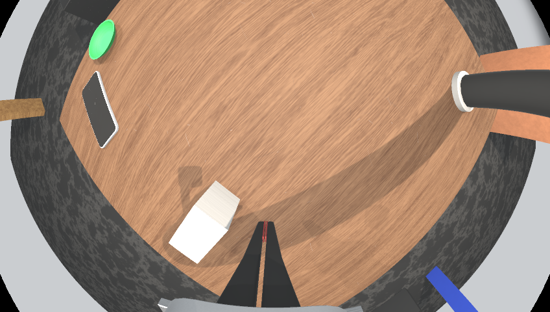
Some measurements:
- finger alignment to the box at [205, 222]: 7.0 cm left; 1.6 cm down.
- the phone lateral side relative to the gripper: Left.
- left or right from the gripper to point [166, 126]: Left.
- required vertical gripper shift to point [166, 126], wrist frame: 9.1 cm up.
